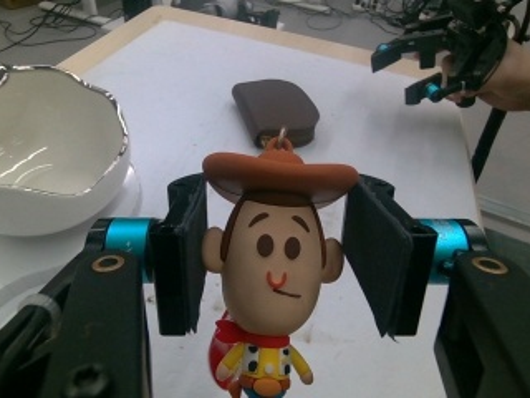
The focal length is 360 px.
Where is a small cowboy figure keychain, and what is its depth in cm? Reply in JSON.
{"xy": [272, 256], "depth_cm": 8.3}
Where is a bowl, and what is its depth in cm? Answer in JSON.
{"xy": [22, 135], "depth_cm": 30.2}
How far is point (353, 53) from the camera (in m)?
0.645
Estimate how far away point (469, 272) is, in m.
0.068
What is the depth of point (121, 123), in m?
0.288
